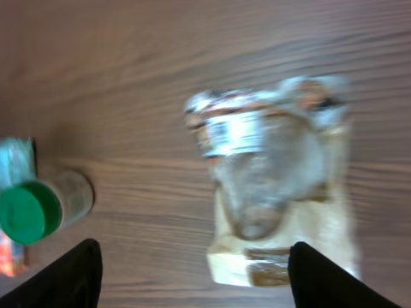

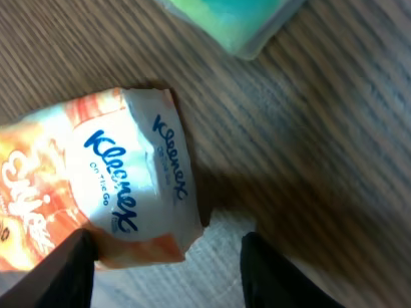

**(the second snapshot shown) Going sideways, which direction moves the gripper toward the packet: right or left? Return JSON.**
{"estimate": "left"}

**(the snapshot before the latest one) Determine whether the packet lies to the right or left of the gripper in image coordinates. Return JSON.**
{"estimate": "right"}

